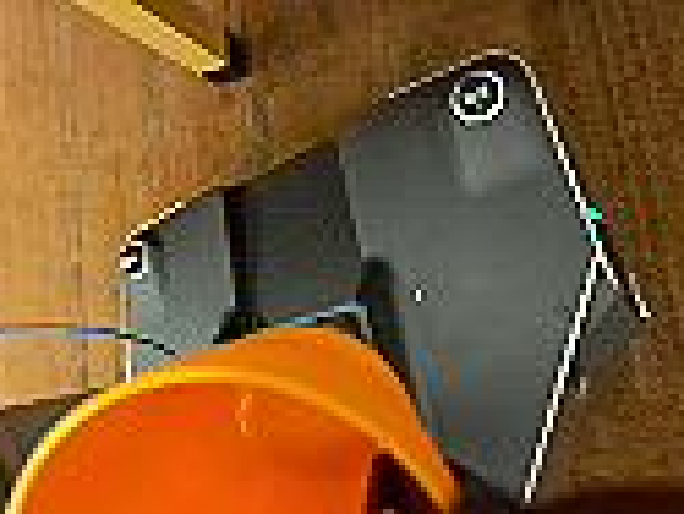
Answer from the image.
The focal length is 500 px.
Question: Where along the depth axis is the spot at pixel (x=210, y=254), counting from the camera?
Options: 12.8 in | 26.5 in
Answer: 26.5 in

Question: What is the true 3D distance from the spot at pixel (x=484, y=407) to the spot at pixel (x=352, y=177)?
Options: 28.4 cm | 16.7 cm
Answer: 28.4 cm

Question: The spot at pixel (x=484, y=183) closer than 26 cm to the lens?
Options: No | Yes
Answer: No

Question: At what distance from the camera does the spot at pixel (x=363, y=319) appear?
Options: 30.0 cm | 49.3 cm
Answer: 49.3 cm

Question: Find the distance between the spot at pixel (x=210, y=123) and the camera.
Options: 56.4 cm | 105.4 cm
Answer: 105.4 cm

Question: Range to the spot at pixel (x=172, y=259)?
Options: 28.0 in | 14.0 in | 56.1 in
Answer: 28.0 in

